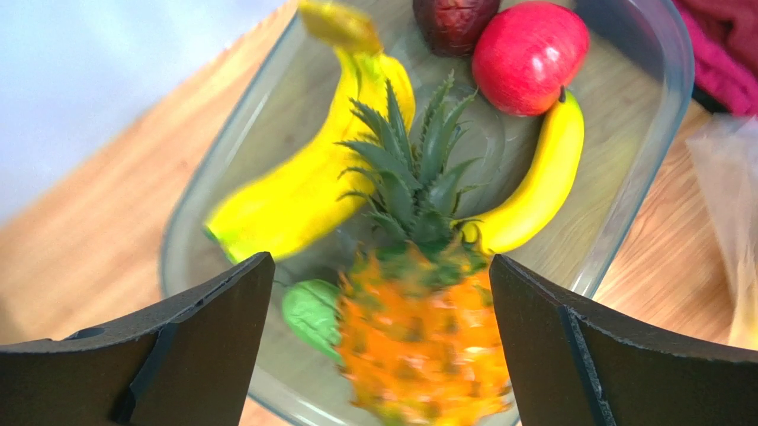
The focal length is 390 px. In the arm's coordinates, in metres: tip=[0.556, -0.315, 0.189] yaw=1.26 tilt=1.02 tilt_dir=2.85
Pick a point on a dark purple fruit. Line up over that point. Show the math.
Dark purple fruit: pixel (451, 19)
Going straight down, the gripper lands at: (387, 269)
Error right in the picture ~ 0.044 m
Error up in the picture ~ 0.176 m
Picture right, in the arm's axes = (cos(yaw), sin(yaw)) = (cos(1.26), sin(1.26)) = (0.306, 0.952)
Picture up, in the arm's axes = (-sin(yaw), cos(yaw)) = (-0.952, 0.306)
Move = error right * picture right + error up * picture up = 0.044 * (0.306, 0.952) + 0.176 * (-0.952, 0.306) = (-0.154, 0.096) m
Target = tip + move = (0.556, -0.315) + (-0.154, 0.096) = (0.402, -0.219) m
Length of the move = sqrt((-0.154)**2 + 0.096**2) = 0.181 m
Lined up to begin with (within 0.02 m)? 0.181 >= 0.02, so no
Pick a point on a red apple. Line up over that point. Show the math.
Red apple: pixel (533, 46)
Going straight down, the gripper lands at: (387, 269)
Error right in the picture ~ 0.097 m
Error up in the picture ~ 0.151 m
Picture right, in the arm's axes = (cos(yaw), sin(yaw)) = (cos(1.26), sin(1.26)) = (0.306, 0.952)
Picture up, in the arm's axes = (-sin(yaw), cos(yaw)) = (-0.952, 0.306)
Move = error right * picture right + error up * picture up = 0.097 * (0.306, 0.952) + 0.151 * (-0.952, 0.306) = (-0.114, 0.139) m
Target = tip + move = (0.556, -0.315) + (-0.114, 0.139) = (0.442, -0.176) m
Length of the move = sqrt((-0.114)**2 + 0.139**2) = 0.180 m
Lined up to begin with (within 0.02 m)? 0.180 >= 0.02, so no
